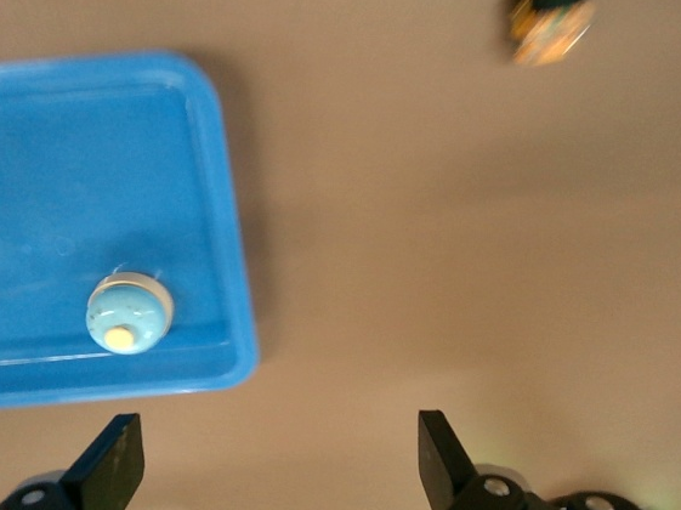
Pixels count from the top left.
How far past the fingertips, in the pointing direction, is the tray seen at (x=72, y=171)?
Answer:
Roughly 176 mm.
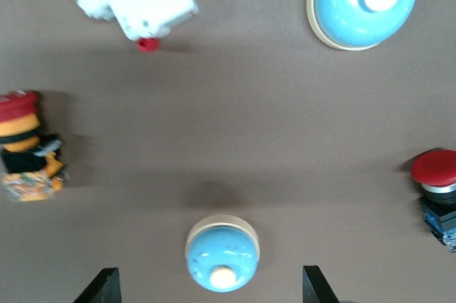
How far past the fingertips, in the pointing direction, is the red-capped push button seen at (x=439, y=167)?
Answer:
Roughly 65 mm.
